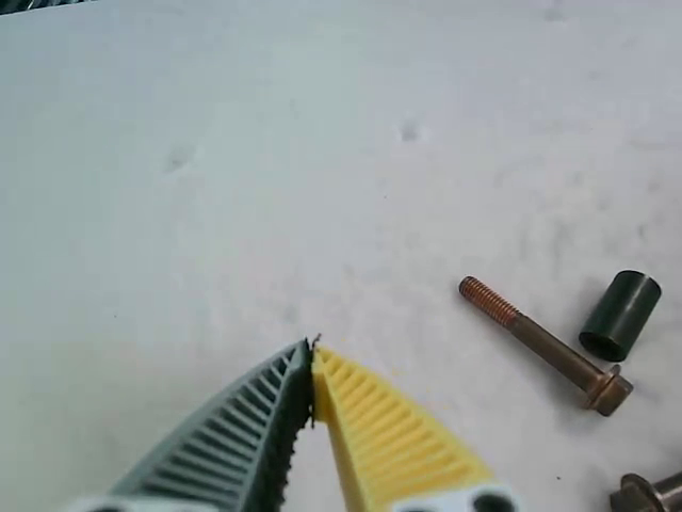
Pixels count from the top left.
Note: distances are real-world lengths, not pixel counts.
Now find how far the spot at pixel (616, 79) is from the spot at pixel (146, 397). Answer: Around 12.1 in.
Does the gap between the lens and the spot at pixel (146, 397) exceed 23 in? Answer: no
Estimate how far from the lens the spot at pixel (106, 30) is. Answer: It's roughly 17.3 in from the lens.
